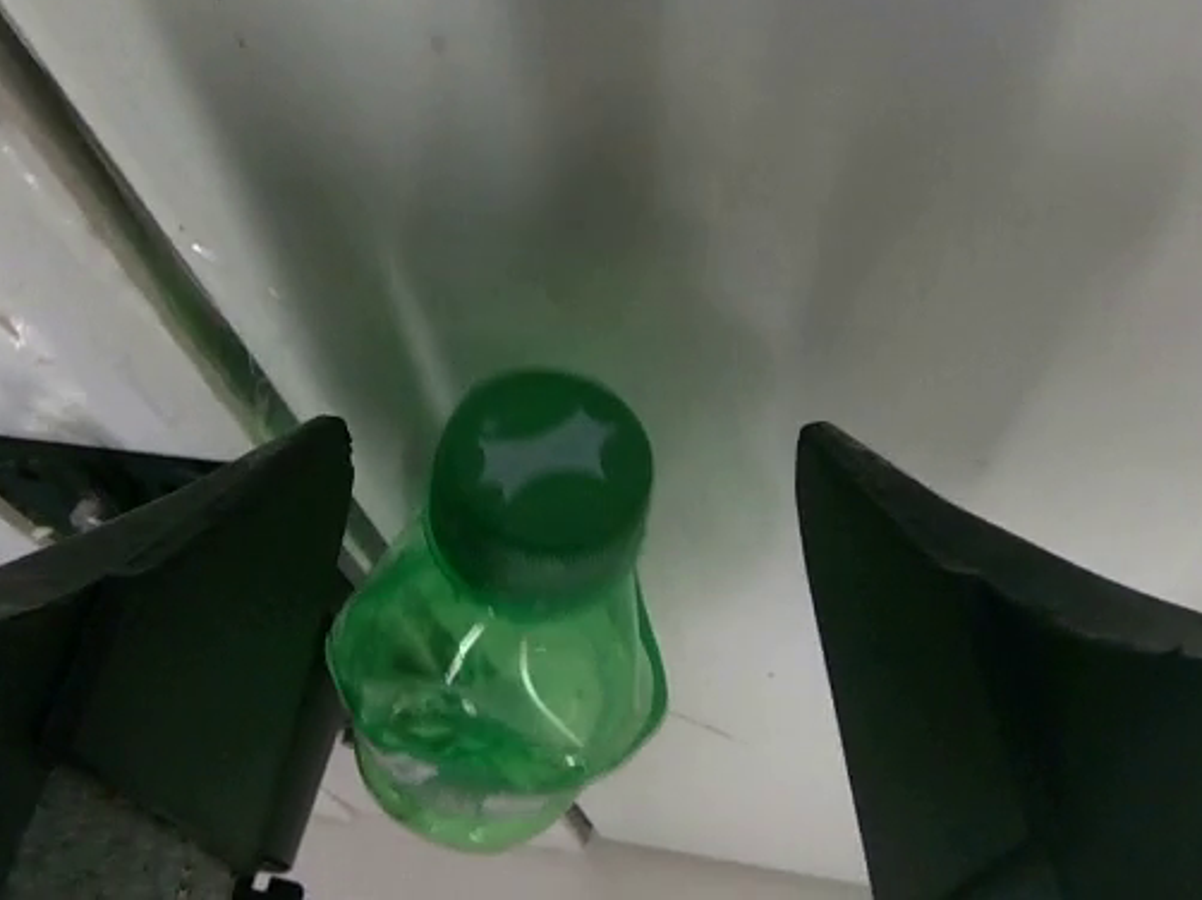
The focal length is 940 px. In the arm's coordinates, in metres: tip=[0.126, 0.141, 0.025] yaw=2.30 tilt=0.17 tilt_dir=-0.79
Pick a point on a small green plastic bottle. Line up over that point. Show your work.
Small green plastic bottle: pixel (525, 578)
Going straight down, the gripper lands at: (568, 439)
Error right in the image ~ 0.001 m
Error up in the image ~ 0.011 m (measured in the arm's xy plane; from this camera angle, the point appears below the landing spot)
Image right, in the arm's axes = (cos(yaw), sin(yaw)) = (cos(2.30), sin(2.30)) = (-0.666, 0.746)
Image up, in the arm's axes = (-sin(yaw), cos(yaw)) = (-0.746, -0.666)
Move = error right * image right + error up * image up = 0.001 * (-0.666, 0.746) + 0.011 * (-0.746, -0.666) = (-0.009, -0.007) m
Target = tip + move = (0.126, 0.141) + (-0.009, -0.007) = (0.117, 0.134) m
Distance to move = sqrt((-0.009)**2 + (-0.007)**2) = 0.011 m
Lined up already (within 0.02 m)? 0.011 < 0.02, so yes
